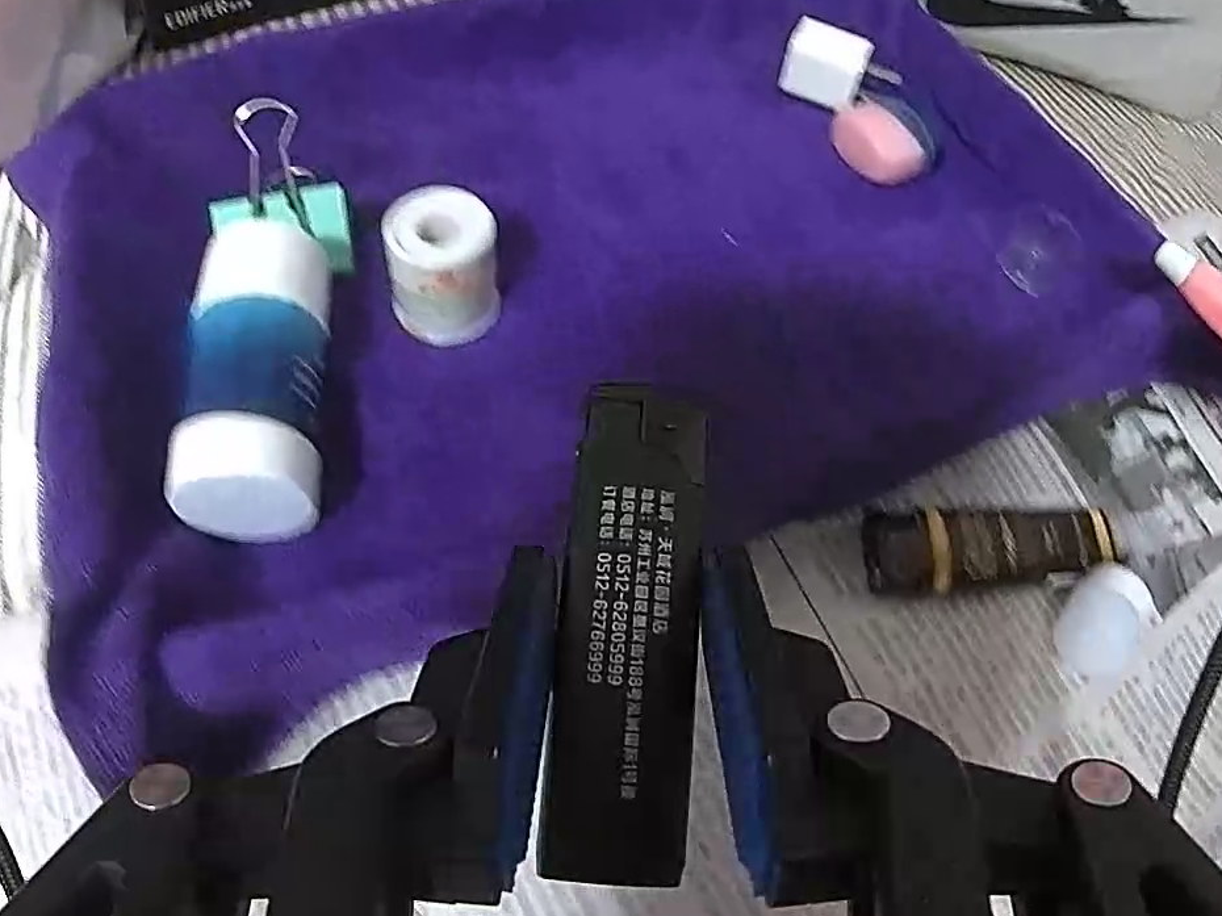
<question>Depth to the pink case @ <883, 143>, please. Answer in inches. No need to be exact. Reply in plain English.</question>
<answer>The range from the camera to the pink case @ <883, 143> is 11 inches.</answer>
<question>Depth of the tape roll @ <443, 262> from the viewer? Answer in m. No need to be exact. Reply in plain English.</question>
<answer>The estimated depth of the tape roll @ <443, 262> from the camera is 0.20 metres.</answer>
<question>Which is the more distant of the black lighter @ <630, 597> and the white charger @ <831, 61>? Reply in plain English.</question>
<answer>Of the black lighter @ <630, 597> and the white charger @ <831, 61>, the one farther from the camera is the white charger.</answer>
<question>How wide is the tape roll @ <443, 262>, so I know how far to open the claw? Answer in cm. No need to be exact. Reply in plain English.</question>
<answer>The width of the tape roll @ <443, 262> is 3 centimetres.</answer>
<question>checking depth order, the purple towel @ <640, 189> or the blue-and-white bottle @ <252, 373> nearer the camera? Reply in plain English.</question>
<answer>Between the purple towel @ <640, 189> and the blue-and-white bottle @ <252, 373>, the lens is nearest to the blue-and-white bottle.</answer>
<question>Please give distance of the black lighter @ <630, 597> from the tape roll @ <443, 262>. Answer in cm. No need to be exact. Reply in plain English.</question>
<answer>In the real scene, the black lighter @ <630, 597> and the tape roll @ <443, 262> are separated by 11 centimetres, point to point.</answer>
